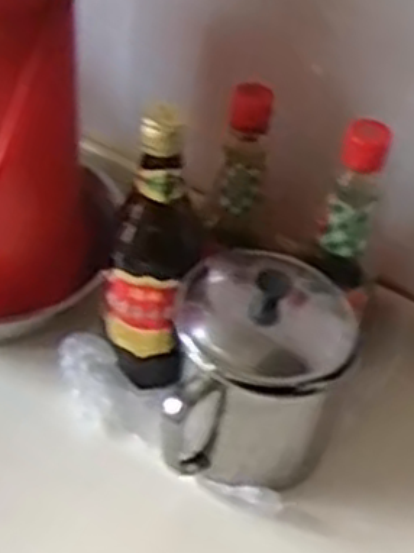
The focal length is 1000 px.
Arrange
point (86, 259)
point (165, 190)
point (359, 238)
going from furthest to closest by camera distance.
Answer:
point (86, 259) → point (359, 238) → point (165, 190)

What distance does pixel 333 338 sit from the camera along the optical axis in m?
0.674

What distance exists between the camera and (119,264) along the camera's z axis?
2.317 ft

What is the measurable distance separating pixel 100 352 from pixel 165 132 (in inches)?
8.21

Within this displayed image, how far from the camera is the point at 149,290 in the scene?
2.313 feet

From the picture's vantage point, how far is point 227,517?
700 millimetres

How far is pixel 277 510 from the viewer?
27.66 inches

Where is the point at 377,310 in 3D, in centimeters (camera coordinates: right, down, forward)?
(13.4, 2.7, 79.1)

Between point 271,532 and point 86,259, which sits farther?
point 86,259

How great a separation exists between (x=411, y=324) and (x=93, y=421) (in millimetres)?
261

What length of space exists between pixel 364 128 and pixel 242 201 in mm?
111

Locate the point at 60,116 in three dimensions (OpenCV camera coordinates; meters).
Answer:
(-0.108, -0.117, 0.724)

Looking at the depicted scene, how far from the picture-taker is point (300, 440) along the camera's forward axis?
0.719 m

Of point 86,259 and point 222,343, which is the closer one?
point 222,343

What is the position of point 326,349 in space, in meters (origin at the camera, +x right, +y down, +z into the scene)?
(0.079, 0.049, 0.668)

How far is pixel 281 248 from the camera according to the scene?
0.768 meters

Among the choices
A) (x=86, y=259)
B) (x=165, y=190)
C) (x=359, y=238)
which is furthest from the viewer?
(x=86, y=259)

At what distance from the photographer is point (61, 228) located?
822 mm

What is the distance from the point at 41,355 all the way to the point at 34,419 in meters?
0.071

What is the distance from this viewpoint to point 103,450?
72.2 centimetres

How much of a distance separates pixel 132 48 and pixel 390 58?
244 millimetres

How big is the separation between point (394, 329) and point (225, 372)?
19.3 cm
